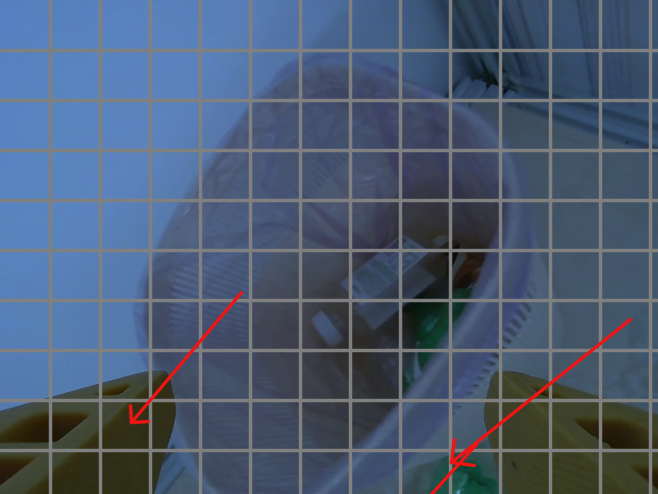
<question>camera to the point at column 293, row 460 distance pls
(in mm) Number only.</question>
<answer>263</answer>
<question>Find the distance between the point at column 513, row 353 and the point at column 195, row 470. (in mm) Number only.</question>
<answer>200</answer>
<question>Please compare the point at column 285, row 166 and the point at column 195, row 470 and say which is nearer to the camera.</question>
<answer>point at column 195, row 470</answer>
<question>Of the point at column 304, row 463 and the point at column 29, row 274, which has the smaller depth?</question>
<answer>point at column 304, row 463</answer>
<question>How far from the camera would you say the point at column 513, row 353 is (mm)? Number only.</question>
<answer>252</answer>
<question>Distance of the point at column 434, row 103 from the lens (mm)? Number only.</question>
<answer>217</answer>
